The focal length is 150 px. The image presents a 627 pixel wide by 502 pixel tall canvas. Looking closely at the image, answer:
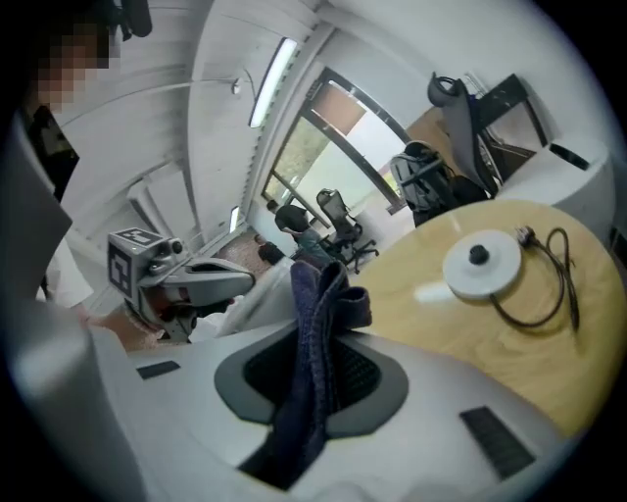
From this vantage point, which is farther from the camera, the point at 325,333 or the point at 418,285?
the point at 418,285

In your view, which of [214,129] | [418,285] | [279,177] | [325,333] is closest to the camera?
[325,333]

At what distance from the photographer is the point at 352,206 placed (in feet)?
9.856

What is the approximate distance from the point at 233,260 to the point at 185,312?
4.717 metres

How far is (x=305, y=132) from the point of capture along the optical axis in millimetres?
2408

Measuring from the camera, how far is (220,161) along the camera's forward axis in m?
2.169

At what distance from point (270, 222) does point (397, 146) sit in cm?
361.7

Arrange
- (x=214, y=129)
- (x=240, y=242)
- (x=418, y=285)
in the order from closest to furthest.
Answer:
(x=418, y=285) → (x=214, y=129) → (x=240, y=242)

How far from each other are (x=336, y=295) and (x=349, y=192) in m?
3.043

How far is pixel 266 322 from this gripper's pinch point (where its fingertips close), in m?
0.039

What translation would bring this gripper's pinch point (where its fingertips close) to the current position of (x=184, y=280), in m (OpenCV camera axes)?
(-0.127, -0.019, 0.014)

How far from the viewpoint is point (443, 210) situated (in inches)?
26.00

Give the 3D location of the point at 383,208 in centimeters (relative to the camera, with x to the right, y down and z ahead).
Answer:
(125.9, -73.0, 252.2)

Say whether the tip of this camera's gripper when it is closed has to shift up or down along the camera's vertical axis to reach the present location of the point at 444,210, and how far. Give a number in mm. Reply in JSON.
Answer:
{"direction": "up", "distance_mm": 264}

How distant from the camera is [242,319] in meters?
0.116

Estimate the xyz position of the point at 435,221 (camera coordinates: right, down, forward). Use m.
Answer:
(0.361, -0.081, 0.367)

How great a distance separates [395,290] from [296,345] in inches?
12.26

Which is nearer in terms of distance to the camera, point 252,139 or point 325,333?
point 325,333

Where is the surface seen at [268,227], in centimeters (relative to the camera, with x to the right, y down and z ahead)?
(-145.2, -62.9, 447.7)

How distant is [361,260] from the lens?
216.9 cm

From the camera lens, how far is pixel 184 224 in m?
2.468

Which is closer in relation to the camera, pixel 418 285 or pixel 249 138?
pixel 418 285

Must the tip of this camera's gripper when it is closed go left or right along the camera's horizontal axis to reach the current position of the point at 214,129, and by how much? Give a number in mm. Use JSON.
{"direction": "left", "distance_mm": 1433}

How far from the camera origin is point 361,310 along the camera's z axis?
0.094 metres

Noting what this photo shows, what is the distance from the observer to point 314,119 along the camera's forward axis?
214.2cm

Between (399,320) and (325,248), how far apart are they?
2.178 meters

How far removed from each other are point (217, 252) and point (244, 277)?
191.00 inches
